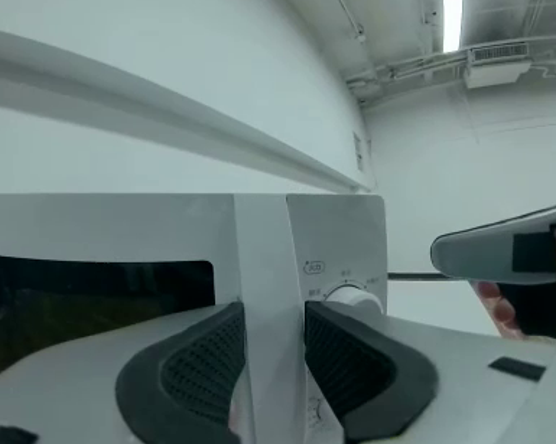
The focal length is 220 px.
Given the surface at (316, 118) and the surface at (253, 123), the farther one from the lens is the surface at (316, 118).
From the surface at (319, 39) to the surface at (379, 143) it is 2.0m.
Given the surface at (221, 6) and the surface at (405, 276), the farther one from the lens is the surface at (405, 276).
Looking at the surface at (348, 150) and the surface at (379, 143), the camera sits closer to the surface at (348, 150).
